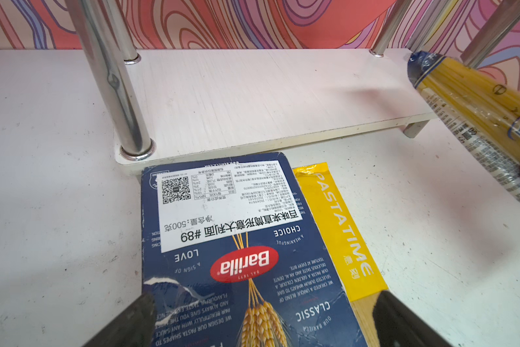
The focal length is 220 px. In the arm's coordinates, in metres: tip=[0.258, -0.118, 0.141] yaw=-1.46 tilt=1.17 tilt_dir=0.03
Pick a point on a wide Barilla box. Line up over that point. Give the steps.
Wide Barilla box: at (256, 318)
Where the gripper would land: (245, 328)
Error right in the image: about 0.007 m
Error up in the image: about 0.006 m
Image right, in the arm's axes = (cos(yaw), sin(yaw)) = (cos(-1.46), sin(-1.46)) = (0.111, -0.994)
Image up, in the arm's axes = (-sin(yaw), cos(yaw)) = (0.994, 0.111)
Move = error right * image right + error up * image up = 0.007 * (0.111, -0.994) + 0.006 * (0.994, 0.111) = (0.007, -0.006) m
Target = tip + move = (0.258, -0.118) + (0.007, -0.006) = (0.265, -0.124) m
Length of the move = sqrt(0.007^2 + (-0.006)^2) = 0.009 m
Already lined up (within 0.02 m)? 0.009 < 0.02, so yes
